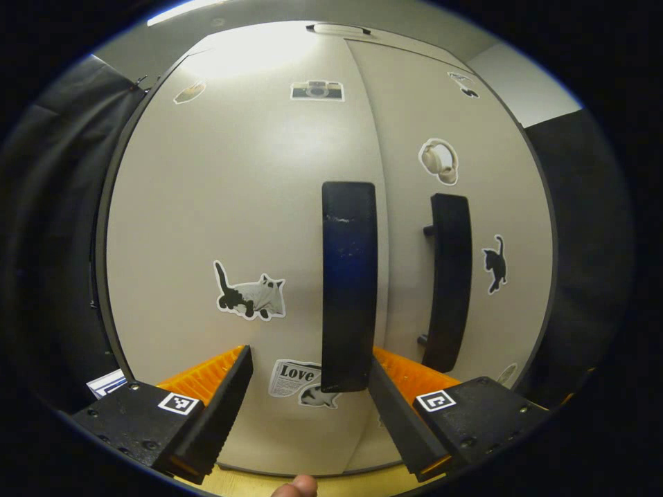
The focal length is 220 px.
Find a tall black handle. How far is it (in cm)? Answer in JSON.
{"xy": [349, 196], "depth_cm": 11.6}
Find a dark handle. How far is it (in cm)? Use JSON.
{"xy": [451, 229], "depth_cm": 12.1}
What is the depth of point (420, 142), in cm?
16.6
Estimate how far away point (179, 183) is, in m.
0.162
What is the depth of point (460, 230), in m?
0.121
